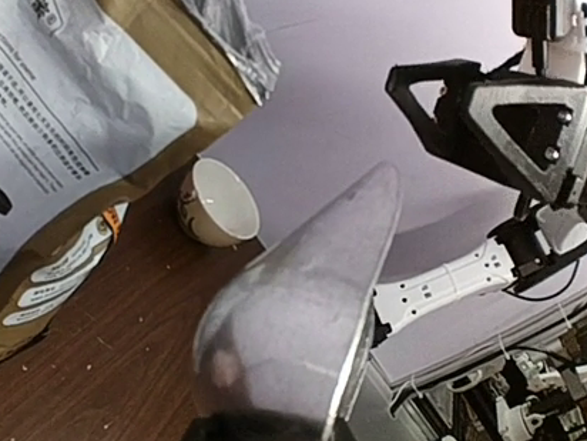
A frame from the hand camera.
As for the surface at (282, 423) and the surface at (396, 53), the farther away is the surface at (396, 53).
In this image, the depth of the surface at (0, 289) is roughly 20 centimeters.
The surface at (46, 377) lies at roughly 34 centimeters from the camera.
Comparing how far the surface at (396, 364) and the surface at (205, 136) are from the camera, the farther is the surface at (396, 364).
Relative to the camera, the surface at (131, 420) sits at a depth of 39 centimeters.
As the crow flies, the surface at (396, 364) to the surface at (131, 420) is 54 centimeters.
The direct distance between the surface at (205, 136) and the surface at (46, 377) works out to 27 centimeters.
